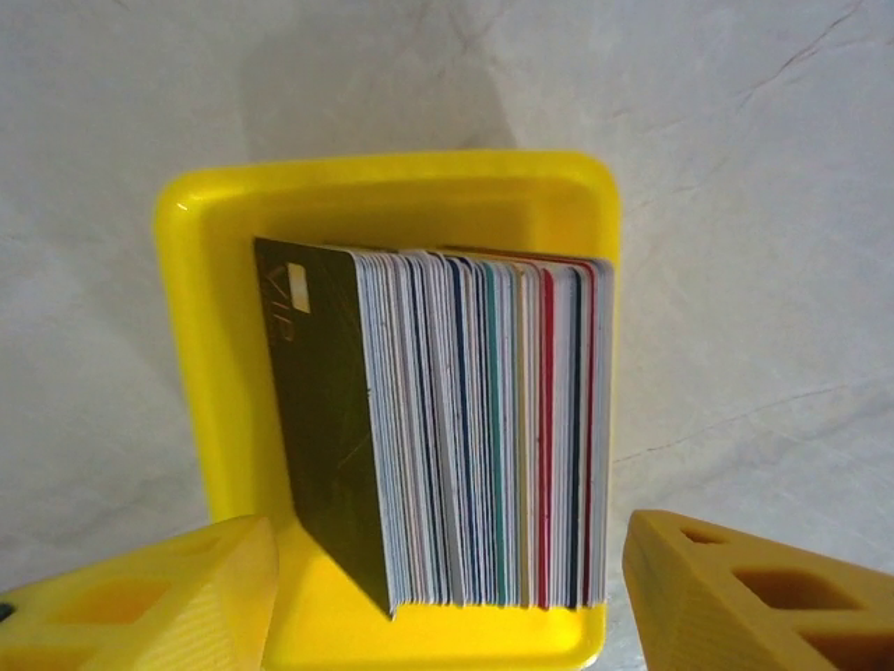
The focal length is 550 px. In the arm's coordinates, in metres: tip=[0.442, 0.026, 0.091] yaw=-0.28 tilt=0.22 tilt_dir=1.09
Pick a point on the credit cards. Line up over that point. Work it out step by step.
Credit cards: at (461, 435)
Spot straight below the gripper: (444, 480)
Gap right in the picture ≈ 0.003 m
Gap up in the picture ≈ 0.010 m
Picture right, in the arm's axes = (cos(yaw), sin(yaw)) = (cos(-0.28), sin(-0.28)) = (0.961, -0.276)
Picture up, in the arm's axes = (-sin(yaw), cos(yaw)) = (0.276, 0.961)
Move = gap right × picture right + gap up × picture up = 0.003 × (0.961, -0.276) + 0.010 × (0.276, 0.961) = (0.006, 0.009) m
Target = tip + move = (0.442, 0.026) + (0.006, 0.009) = (0.448, 0.035) m
Distance to move = √(0.006² + 0.009²) = 0.011 m
Already lined up (within 0.02 m)? 0.011 < 0.02, so yes
